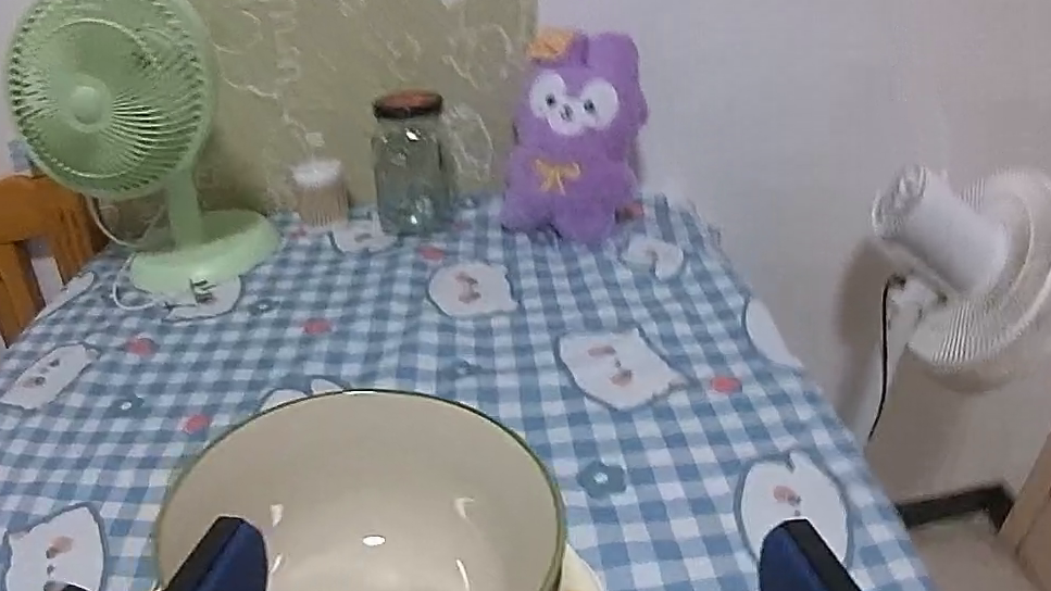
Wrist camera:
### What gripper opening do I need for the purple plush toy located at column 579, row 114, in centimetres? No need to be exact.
Roughly 12 cm.

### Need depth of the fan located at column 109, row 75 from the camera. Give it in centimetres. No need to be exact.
44 cm.

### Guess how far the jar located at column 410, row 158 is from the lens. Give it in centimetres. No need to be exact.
Somewhere near 63 cm.

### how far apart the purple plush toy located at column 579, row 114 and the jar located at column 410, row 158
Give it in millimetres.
About 171 mm.

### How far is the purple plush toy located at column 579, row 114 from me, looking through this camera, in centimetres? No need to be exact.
The depth is 63 cm.

